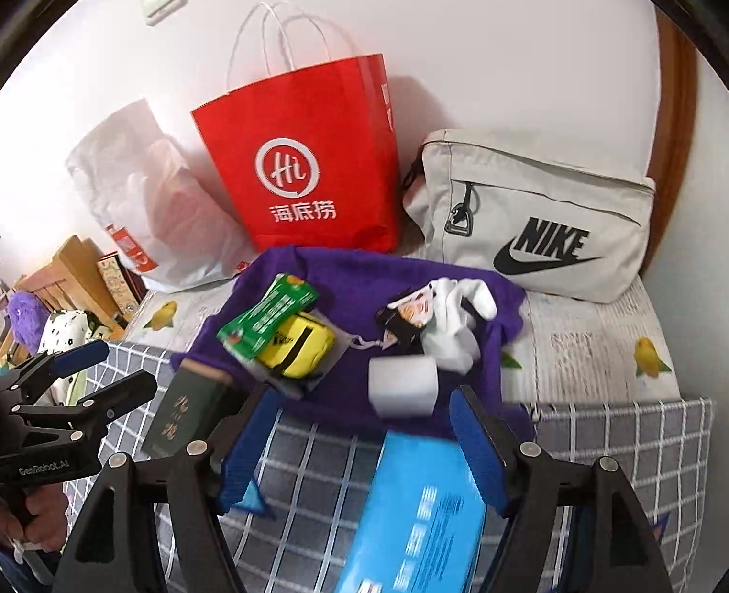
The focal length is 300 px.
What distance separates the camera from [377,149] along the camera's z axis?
0.299 metres

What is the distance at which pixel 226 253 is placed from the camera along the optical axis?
434 millimetres

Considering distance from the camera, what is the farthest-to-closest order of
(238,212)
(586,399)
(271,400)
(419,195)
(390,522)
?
1. (238,212)
2. (419,195)
3. (586,399)
4. (390,522)
5. (271,400)

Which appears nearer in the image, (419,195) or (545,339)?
(545,339)

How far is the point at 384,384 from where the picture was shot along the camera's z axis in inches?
8.02

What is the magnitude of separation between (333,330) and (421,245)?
0.193 meters

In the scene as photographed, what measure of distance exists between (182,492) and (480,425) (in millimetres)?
89

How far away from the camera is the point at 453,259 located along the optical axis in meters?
0.346

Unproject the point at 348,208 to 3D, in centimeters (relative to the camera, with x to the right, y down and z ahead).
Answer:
(-1.9, -11.0, 35.8)

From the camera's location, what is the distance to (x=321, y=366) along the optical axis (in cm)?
30.2

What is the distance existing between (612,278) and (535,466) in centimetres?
35.2

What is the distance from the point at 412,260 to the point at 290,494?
0.973ft

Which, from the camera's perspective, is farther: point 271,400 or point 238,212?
point 238,212

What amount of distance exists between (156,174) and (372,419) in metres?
0.404

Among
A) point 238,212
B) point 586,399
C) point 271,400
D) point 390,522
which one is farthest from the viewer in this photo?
point 238,212

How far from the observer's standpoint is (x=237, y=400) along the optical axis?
265 millimetres

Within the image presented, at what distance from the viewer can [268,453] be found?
25.5cm

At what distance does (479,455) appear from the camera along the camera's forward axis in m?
0.079

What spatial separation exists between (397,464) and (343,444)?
8.3cm

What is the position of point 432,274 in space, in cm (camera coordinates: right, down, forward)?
(8.2, -2.6, 34.8)

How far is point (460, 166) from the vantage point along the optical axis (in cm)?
30.4

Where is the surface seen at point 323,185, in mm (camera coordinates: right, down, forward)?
(-50, -135, 339)

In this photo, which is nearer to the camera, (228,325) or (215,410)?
(215,410)
